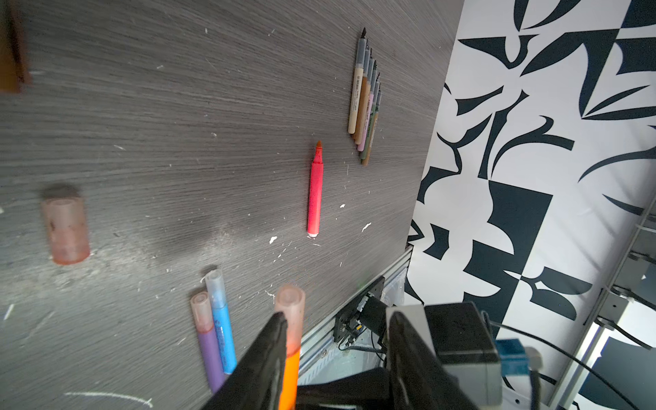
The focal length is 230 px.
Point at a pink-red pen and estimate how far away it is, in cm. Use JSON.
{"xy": [315, 199], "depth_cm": 29.7}
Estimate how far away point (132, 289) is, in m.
0.176
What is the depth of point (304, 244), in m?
0.325
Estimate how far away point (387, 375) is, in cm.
15.7
